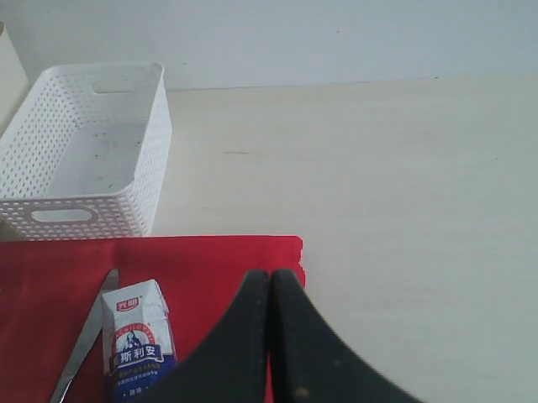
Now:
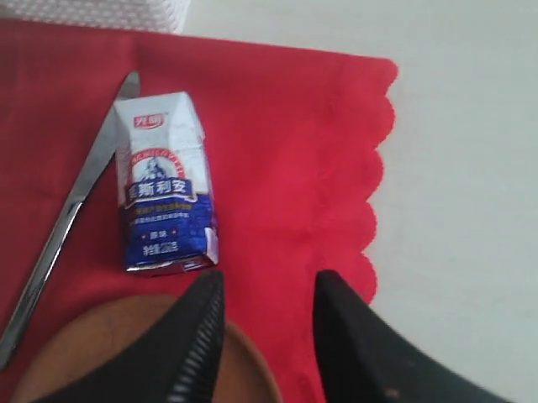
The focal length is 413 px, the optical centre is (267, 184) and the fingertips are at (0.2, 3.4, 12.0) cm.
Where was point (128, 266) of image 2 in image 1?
out of view
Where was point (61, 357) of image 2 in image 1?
out of view
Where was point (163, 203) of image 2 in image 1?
[139, 365]
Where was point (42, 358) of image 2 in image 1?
out of view
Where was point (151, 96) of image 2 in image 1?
[129, 286]
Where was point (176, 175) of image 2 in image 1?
[148, 342]
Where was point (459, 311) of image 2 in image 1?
out of view
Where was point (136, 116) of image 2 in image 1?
[118, 302]
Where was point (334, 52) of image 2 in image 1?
[259, 235]
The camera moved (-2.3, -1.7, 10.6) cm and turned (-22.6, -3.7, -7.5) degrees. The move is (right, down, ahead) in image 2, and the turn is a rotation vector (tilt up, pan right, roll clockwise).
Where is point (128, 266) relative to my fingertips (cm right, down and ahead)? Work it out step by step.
In image 1: out of view, so can't triangulate
Depth ≈ 21.3 cm
Right of the camera = (x − centre x) × depth ÷ focal length = (128 − 267) × 21.3 ÷ 413 = -7.2 cm
Down from the camera = (y − centre y) × depth ÷ focal length = (266 − 184) × 21.3 ÷ 413 = 4.2 cm
From the fingertips = (right, down, depth) − fingertips = (-7.2, 4.2, 21.3) − (0.2, 3.4, 12.0) = (-7.4, 0.8, 9.3) cm
Would closing now pinch that exact spot? no
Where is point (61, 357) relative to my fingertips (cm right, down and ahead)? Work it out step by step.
In image 1: out of view, so can't triangulate
Depth ≈ 22.7 cm
Right of the camera ≈ -11.2 cm
Down from the camera ≈ 9.4 cm
From the fingertips = (right, down, depth) − fingertips = (-11.2, 9.4, 22.7) − (0.2, 3.4, 12.0) = (-11.4, 6.0, 10.7) cm
Would closing now pinch that exact spot? no
